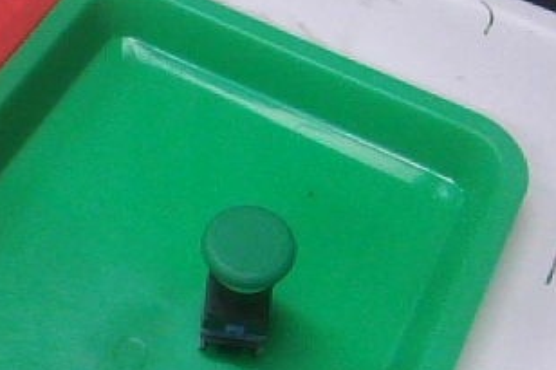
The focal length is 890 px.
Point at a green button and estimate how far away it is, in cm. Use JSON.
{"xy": [248, 244], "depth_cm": 35.4}
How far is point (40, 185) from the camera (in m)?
0.449
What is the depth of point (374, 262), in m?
0.439
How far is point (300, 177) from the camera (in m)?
0.463
